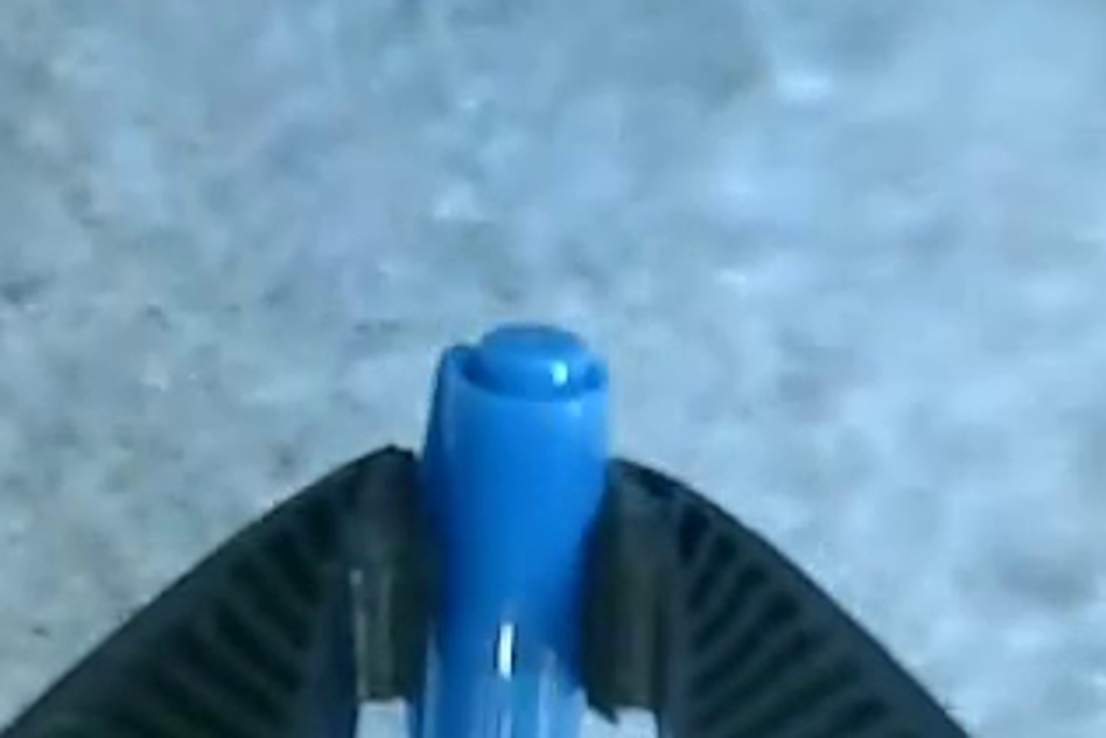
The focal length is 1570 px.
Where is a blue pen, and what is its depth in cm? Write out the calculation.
Pixel: (519, 414)
Edges: (426, 683), (583, 688)
Size in pixels = √((583 − 426)² + (688 − 683)²) = 157 px
True size ≈ 1.2 cm
Depth = focal length × true size / size in pixels = 1570 × 1.2 / 157 = 12.0 cm
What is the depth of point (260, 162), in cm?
14.1
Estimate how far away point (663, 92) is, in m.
0.139
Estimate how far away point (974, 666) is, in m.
0.156
